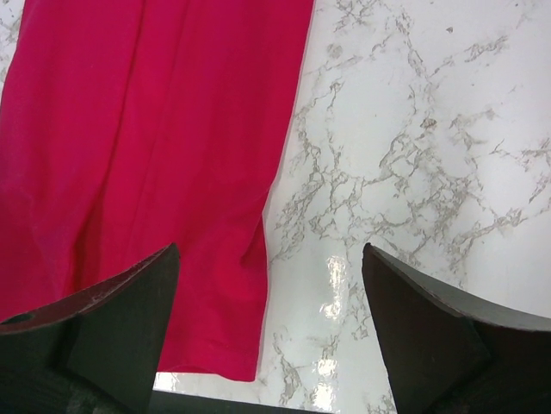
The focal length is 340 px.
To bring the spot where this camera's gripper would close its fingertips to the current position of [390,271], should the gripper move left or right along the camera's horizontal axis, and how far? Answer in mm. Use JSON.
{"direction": "right", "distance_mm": 42}

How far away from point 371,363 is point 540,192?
0.609ft

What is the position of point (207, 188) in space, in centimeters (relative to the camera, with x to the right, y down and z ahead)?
(-5.0, -1.5, 25.5)

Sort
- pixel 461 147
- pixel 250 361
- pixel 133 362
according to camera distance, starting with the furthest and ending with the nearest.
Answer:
pixel 461 147, pixel 250 361, pixel 133 362

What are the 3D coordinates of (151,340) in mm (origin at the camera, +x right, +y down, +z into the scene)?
(-42, 46, 116)

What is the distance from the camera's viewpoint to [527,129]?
26.4 centimetres

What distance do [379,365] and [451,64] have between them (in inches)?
9.60

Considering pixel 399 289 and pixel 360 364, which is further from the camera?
pixel 360 364

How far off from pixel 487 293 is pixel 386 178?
0.115 metres

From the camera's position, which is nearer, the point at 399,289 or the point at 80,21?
the point at 399,289

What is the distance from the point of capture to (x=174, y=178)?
25.6 cm

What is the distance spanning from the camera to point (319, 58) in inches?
10.78

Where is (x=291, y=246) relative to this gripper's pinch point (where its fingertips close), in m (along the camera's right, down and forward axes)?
(0.015, 0.009, 0.110)

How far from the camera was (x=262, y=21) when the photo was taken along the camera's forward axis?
0.874 feet

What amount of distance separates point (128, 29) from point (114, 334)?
25.9 centimetres

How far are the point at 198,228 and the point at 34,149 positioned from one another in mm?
143

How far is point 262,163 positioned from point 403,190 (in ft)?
0.367

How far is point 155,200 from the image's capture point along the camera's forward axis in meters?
0.256

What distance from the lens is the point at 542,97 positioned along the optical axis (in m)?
0.266

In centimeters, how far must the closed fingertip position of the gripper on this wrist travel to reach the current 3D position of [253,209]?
10.8

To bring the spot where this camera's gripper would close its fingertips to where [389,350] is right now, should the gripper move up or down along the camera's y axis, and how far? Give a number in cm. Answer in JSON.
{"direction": "down", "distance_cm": 2.9}

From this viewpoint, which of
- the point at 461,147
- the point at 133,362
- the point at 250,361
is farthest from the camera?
the point at 461,147

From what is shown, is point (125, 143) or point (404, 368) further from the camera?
point (125, 143)

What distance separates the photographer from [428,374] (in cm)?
8.7

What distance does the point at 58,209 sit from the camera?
0.257 m

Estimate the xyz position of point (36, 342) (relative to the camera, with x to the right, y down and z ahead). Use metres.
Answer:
(-0.043, 0.025, 0.061)

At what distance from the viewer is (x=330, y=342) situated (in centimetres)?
25.2
